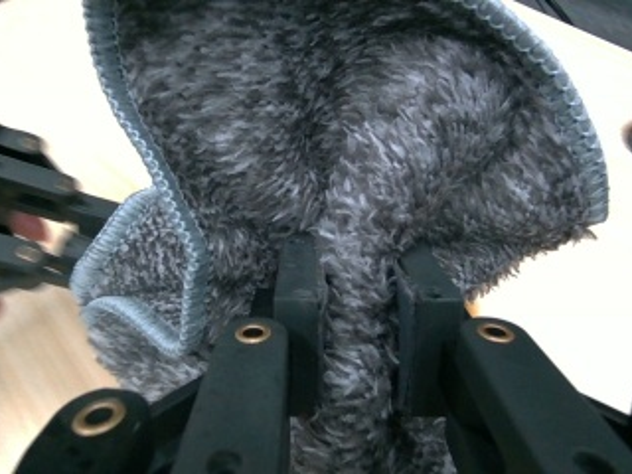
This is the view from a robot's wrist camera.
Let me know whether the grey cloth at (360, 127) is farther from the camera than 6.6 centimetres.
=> yes
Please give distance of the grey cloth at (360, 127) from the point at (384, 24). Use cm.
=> About 2.1 centimetres, straight-line.
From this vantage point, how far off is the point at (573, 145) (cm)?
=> I'd say 8.4 centimetres.
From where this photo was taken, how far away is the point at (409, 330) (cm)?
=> Somewhere near 7.7 centimetres.
